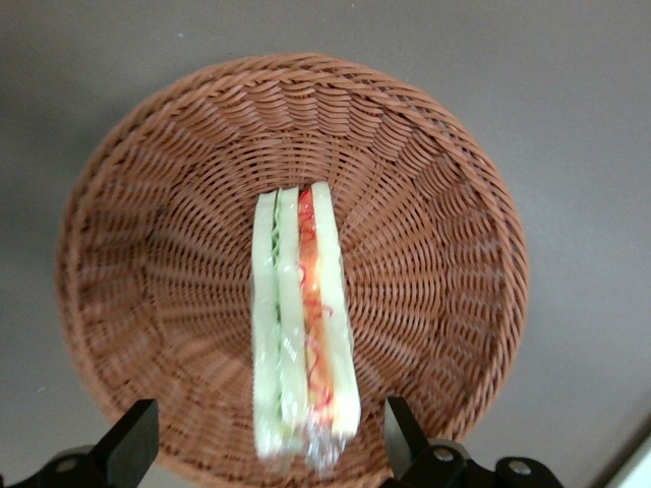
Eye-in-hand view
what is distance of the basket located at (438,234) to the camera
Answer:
Looks like 28.0 cm.
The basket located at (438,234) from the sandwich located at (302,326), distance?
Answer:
Around 13.0 cm, point to point.
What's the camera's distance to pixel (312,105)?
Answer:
Pixel (312,105) sits about 23.9 cm away.
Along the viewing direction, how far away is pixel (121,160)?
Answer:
It's 22.9 cm away.
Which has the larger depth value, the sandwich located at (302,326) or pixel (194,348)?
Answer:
I think pixel (194,348).
